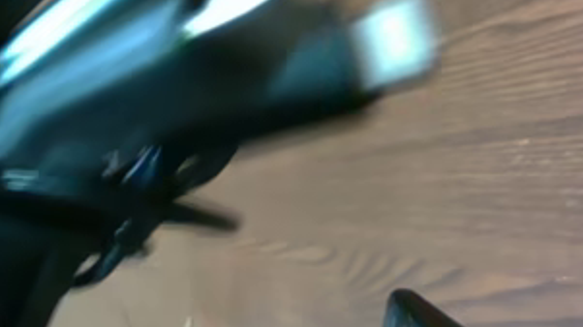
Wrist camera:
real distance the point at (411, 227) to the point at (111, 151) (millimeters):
407
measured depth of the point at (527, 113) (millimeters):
404
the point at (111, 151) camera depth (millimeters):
120
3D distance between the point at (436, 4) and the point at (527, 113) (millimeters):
125
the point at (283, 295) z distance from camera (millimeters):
707
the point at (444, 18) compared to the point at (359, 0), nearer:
point at (444, 18)
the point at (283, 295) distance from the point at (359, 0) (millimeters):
323
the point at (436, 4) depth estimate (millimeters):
486
